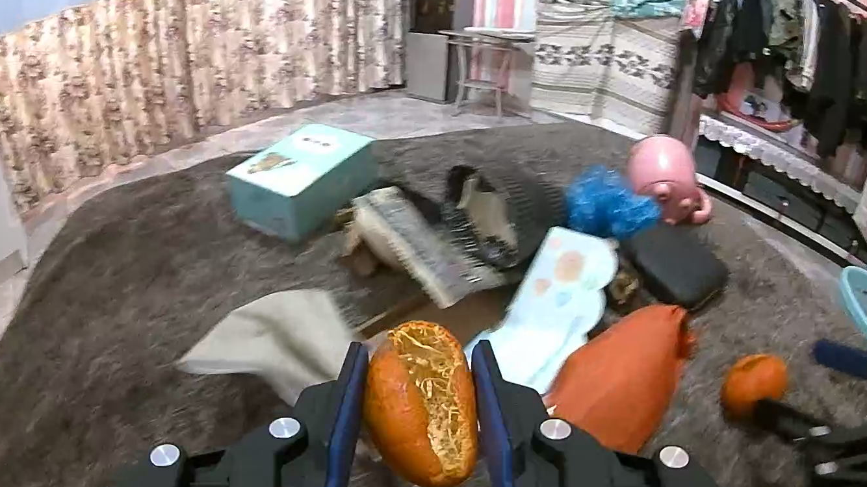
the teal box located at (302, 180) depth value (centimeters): 28.1
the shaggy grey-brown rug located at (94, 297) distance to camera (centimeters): 22.1
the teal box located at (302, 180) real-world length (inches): 5.0
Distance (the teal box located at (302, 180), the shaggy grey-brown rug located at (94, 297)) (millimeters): 183
